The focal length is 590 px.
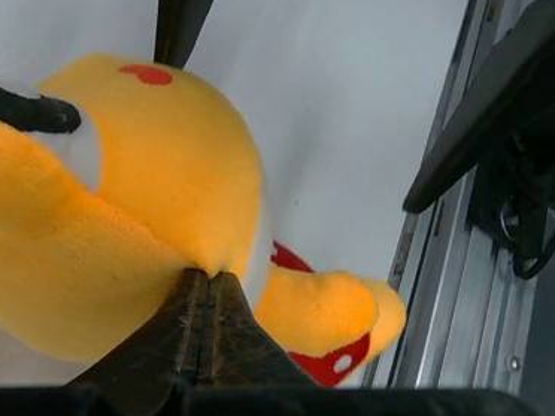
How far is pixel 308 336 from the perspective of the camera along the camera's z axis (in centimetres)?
17.7

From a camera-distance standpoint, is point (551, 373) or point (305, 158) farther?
point (551, 373)

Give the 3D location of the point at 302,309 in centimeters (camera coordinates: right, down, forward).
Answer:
(0.7, 3.0, 17.6)

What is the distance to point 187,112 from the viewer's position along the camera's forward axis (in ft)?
0.501

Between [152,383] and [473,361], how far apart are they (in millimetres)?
353

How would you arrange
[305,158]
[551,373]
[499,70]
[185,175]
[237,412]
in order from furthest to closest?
[551,373] > [305,158] > [499,70] > [185,175] > [237,412]

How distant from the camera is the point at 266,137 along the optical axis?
338 mm

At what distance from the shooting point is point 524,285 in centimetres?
43.9

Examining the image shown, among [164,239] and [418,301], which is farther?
[418,301]

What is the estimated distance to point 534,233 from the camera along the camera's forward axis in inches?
17.57

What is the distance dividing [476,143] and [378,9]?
28.6cm

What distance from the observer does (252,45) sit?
350 mm

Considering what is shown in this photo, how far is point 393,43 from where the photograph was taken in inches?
16.68

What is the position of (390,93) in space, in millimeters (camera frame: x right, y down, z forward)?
(77, -79, 410)

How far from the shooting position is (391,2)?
1.427ft

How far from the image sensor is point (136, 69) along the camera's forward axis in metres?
0.158

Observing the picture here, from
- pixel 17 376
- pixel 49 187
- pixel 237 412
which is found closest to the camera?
pixel 237 412

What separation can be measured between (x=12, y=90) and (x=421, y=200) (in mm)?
123

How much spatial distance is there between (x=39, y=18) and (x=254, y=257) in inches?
7.70

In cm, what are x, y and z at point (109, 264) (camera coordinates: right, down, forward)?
(-3.9, 1.3, 13.3)

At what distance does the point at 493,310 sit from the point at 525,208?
0.088 meters

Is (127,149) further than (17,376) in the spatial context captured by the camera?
No

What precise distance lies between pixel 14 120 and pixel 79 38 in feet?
0.630
